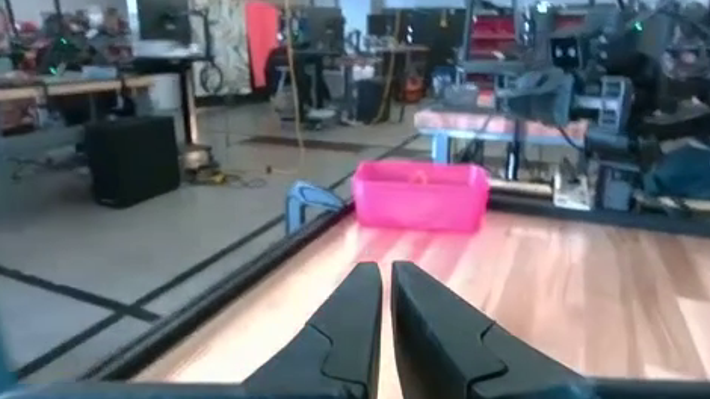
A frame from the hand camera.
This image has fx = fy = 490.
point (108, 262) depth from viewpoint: 8 feet
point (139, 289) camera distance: 7 feet
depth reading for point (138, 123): 11 feet
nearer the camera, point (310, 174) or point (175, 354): point (175, 354)
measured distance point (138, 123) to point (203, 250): 4 feet
